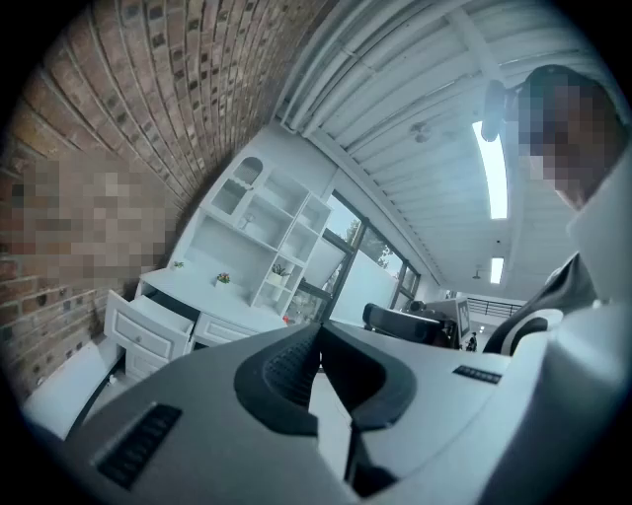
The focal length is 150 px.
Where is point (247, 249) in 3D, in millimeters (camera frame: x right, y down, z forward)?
(-673, -34, 1347)

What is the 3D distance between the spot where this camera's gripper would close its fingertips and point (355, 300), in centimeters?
259.9

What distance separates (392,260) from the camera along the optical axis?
3105 mm

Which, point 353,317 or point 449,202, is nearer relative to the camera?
point 449,202

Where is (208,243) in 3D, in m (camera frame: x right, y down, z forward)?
(-0.983, -0.085, 1.173)

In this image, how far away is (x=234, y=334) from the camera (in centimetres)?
72.5

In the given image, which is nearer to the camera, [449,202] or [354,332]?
[354,332]

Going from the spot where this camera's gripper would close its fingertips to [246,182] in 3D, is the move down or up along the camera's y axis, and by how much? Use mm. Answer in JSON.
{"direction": "up", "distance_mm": 607}

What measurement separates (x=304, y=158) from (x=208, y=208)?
1300 millimetres

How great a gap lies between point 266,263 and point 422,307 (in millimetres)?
1294

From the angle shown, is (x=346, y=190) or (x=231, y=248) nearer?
(x=231, y=248)

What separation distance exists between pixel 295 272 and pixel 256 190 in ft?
2.544

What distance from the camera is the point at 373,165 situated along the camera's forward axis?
1.863m

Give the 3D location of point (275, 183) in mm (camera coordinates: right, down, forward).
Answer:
(-436, -700, 1410)

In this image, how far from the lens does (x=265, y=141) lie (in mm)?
1420

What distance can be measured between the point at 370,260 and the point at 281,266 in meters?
1.835

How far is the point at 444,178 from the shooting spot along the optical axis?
1.479m

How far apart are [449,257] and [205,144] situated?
447.1 cm

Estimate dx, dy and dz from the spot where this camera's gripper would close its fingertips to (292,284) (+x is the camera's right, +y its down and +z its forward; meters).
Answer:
(-0.230, 0.230, 1.182)

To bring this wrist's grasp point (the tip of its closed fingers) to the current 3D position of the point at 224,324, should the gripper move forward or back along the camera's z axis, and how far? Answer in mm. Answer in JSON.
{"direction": "forward", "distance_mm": 592}

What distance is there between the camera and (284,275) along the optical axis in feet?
4.395

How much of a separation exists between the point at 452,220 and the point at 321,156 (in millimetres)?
2355

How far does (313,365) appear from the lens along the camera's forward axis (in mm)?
94

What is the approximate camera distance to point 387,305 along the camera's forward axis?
3042 millimetres

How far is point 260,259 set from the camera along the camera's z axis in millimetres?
1410

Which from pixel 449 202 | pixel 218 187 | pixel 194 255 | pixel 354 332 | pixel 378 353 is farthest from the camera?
pixel 449 202

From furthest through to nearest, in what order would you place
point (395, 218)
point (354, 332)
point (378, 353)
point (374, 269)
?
point (374, 269)
point (395, 218)
point (354, 332)
point (378, 353)
